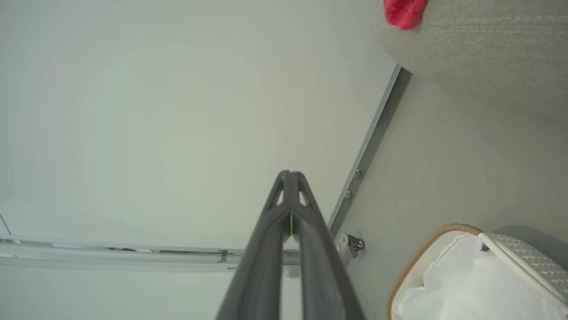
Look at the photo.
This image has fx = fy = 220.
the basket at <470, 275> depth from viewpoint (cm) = 37.4
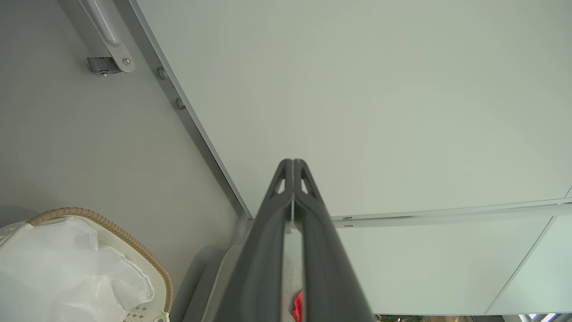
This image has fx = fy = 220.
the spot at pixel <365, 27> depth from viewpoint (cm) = 46.2
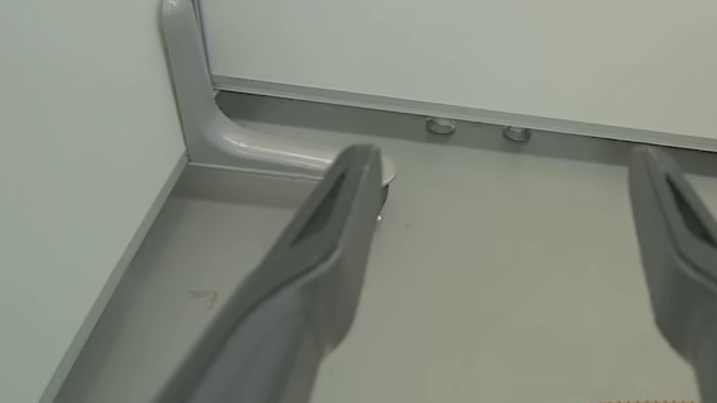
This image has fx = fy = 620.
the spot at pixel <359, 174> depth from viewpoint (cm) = 10.1
